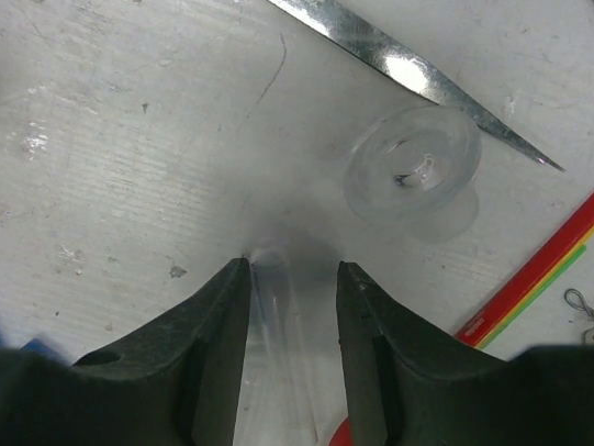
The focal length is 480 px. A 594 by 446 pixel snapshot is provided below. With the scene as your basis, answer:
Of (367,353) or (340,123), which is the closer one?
(367,353)

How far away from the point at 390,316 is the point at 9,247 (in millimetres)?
120

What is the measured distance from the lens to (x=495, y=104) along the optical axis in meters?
0.136

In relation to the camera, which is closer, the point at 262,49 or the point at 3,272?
the point at 262,49

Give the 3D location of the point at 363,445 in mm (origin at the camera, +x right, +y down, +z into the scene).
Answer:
(13, 43, 92)

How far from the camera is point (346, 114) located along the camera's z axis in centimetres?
13.6

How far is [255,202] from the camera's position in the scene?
0.145 meters

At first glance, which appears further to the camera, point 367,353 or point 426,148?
point 426,148

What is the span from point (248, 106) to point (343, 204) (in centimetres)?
4.1

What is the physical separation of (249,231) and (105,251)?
0.149 feet

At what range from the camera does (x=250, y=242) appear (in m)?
0.149

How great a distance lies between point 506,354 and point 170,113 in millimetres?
137

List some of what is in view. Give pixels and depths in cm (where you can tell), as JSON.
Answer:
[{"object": "green-and-red spatula", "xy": [555, 249], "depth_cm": 14.9}, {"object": "clear glass tube", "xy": [295, 388]}, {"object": "small upright vial", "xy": [414, 162], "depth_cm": 14.0}]

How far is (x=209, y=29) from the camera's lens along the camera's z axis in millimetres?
127

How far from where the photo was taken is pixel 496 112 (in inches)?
5.39

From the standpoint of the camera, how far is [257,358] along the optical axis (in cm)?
16.4

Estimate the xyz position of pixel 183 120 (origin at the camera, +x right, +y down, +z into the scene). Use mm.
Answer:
(-32, -29, 136)

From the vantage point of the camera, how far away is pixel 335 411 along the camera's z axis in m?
0.173
